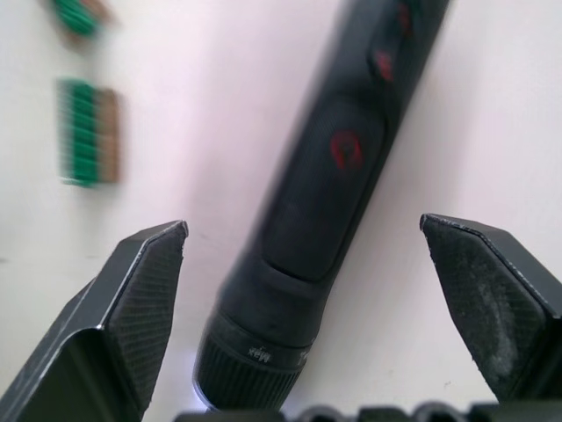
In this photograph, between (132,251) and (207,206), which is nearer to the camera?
(132,251)

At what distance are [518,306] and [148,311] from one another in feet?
0.244

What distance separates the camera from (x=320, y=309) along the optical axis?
0.376ft

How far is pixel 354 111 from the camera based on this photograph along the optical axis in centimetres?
10.6

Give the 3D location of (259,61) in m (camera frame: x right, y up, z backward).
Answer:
(-0.008, 0.060, -0.139)

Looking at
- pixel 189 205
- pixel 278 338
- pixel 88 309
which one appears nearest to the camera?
pixel 88 309

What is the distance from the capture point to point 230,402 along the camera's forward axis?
11.1cm

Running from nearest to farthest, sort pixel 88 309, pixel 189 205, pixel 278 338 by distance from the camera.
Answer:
pixel 88 309 < pixel 278 338 < pixel 189 205

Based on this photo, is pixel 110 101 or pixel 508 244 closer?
pixel 508 244

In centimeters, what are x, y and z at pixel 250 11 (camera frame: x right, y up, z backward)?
(-1.2, 8.1, -14.0)

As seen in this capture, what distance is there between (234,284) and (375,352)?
5.6 centimetres

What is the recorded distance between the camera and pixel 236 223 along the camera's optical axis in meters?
0.142

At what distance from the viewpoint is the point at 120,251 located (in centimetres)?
7.5

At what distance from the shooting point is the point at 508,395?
66mm

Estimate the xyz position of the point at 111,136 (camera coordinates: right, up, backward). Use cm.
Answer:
(-7.6, 3.2, -15.4)

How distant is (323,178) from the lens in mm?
107

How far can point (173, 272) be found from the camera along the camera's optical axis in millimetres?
100

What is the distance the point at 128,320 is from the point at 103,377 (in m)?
0.011

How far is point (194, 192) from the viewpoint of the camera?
5.81 inches

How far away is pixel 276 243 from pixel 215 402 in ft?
0.185

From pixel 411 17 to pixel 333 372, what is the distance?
123 millimetres

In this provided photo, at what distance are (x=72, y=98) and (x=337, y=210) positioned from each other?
4.91 inches

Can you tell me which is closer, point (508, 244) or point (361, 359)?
point (508, 244)
